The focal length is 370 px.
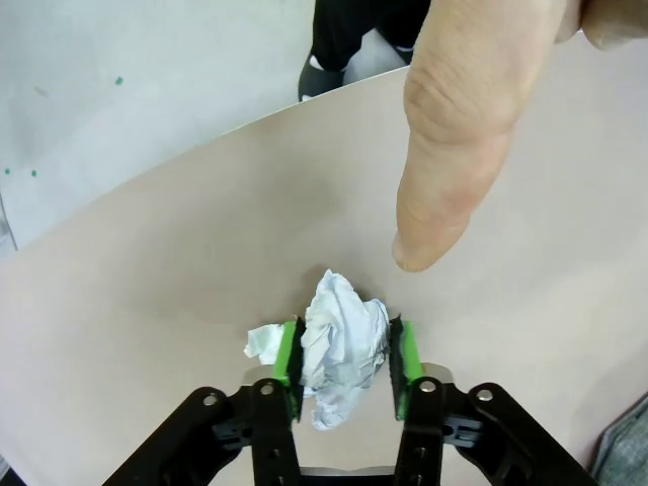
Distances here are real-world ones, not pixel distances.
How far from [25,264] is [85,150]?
0.96m

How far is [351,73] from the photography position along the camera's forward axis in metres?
0.85

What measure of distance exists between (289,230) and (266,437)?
0.09m

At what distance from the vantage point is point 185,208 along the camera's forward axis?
0.469 feet

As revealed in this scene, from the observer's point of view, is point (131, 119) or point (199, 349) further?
point (131, 119)

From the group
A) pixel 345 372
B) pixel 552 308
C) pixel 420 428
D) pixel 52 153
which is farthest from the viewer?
pixel 52 153

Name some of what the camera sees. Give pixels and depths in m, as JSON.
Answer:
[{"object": "counter", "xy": [204, 254], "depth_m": 0.148}, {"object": "white paper wad", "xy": [339, 349], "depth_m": 0.138}]

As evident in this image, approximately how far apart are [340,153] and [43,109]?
1194mm

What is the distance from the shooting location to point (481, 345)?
6.74 inches

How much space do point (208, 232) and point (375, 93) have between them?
0.292 ft

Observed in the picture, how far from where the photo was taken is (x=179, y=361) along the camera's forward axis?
0.521 ft

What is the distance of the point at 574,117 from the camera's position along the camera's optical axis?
148mm

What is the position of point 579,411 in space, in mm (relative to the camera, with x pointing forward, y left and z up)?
(196, -177, -115)

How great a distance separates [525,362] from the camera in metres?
0.18

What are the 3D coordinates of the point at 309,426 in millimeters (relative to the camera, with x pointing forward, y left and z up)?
(174, 9, -92)

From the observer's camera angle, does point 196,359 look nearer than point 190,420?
No

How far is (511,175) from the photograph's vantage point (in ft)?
0.50

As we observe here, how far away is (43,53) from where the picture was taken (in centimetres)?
79.5
